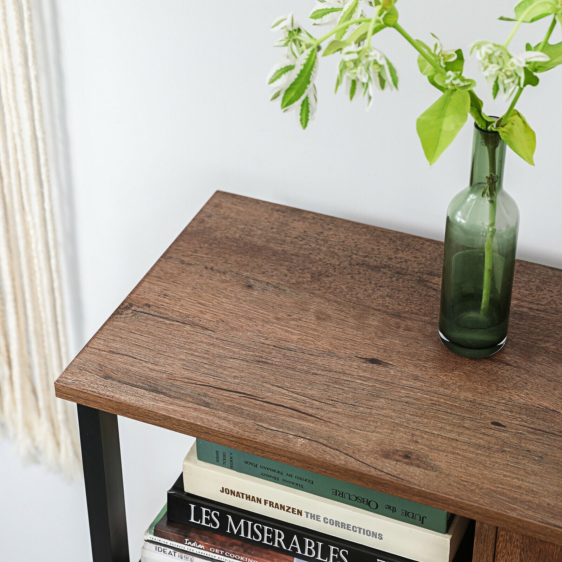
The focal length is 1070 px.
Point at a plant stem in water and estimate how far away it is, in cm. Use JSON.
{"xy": [491, 221], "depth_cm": 91.2}
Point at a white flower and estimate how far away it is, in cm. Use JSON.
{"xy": [504, 66], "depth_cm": 75.7}
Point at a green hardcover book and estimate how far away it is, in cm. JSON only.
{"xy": [325, 486], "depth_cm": 98.0}
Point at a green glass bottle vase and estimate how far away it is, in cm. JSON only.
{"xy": [479, 255], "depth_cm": 92.9}
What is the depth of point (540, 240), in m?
1.118
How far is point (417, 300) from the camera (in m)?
1.039
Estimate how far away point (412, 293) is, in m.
1.048
